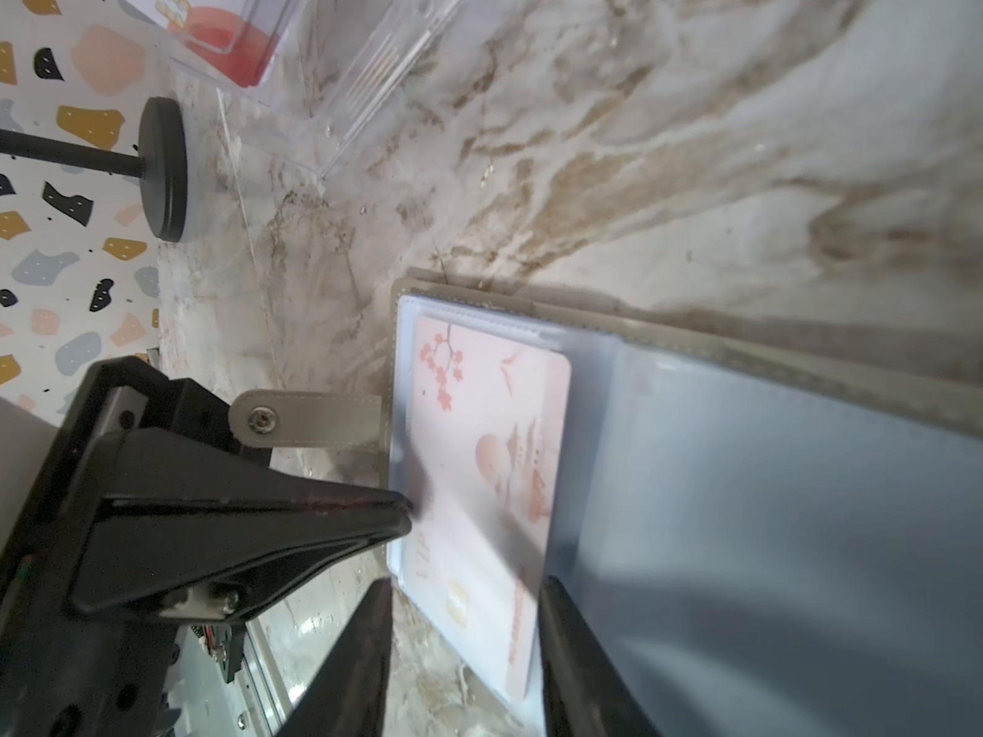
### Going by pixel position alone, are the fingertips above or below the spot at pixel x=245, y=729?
Above

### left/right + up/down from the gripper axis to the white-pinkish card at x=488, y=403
Right: 0.5 cm, then up: 3.4 cm

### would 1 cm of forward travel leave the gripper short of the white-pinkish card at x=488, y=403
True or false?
True

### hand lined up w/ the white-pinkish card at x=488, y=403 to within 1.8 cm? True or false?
False

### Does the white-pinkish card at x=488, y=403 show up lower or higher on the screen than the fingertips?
Higher

